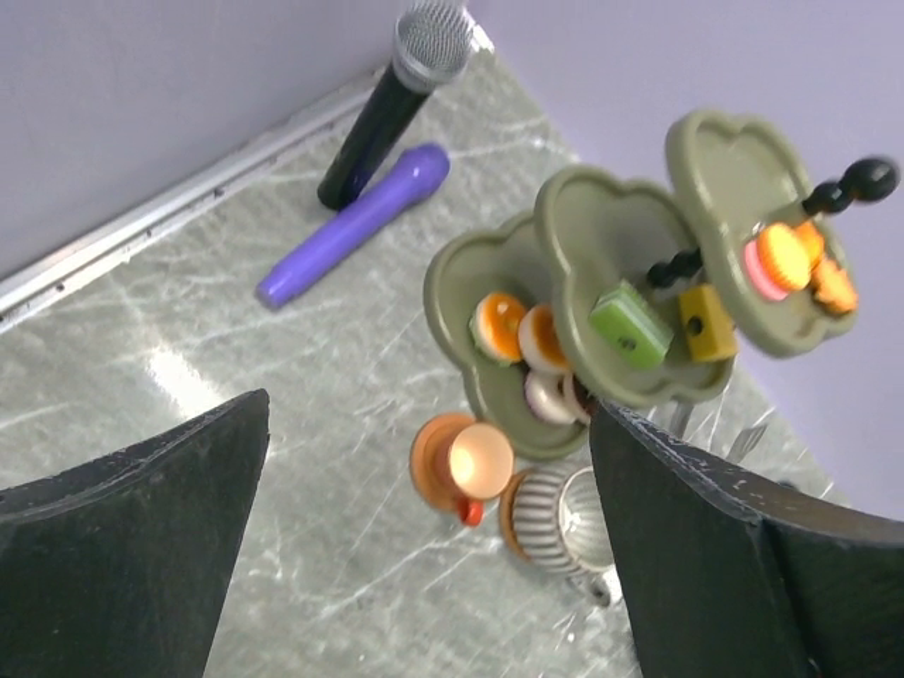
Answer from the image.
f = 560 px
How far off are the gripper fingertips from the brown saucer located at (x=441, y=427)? 368 millimetres
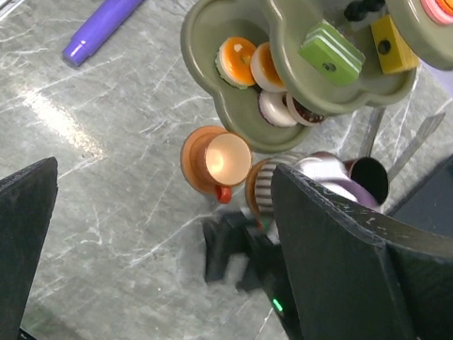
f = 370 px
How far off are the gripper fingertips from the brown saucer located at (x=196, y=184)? 335 millimetres
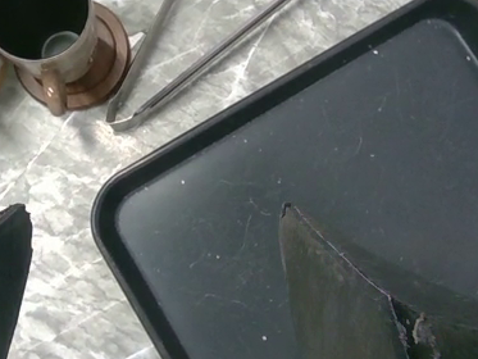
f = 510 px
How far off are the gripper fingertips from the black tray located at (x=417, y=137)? 311 millimetres
